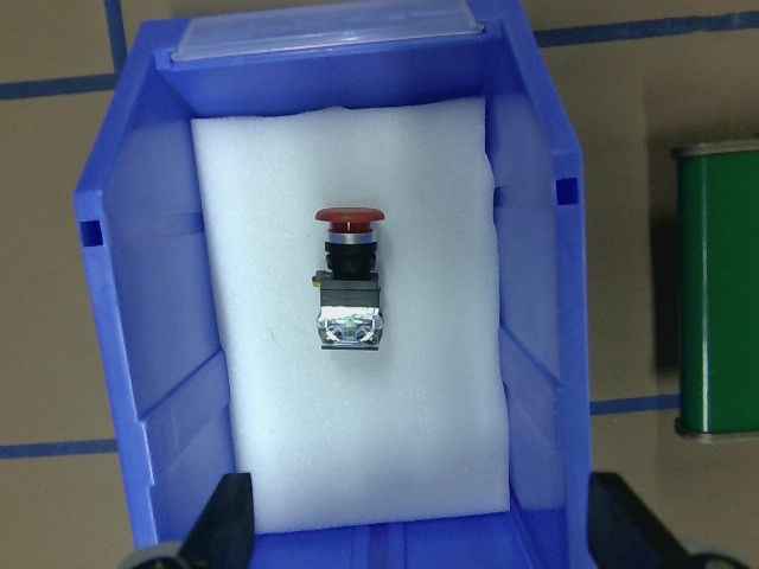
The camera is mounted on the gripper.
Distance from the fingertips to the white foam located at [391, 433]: 19 centimeters.
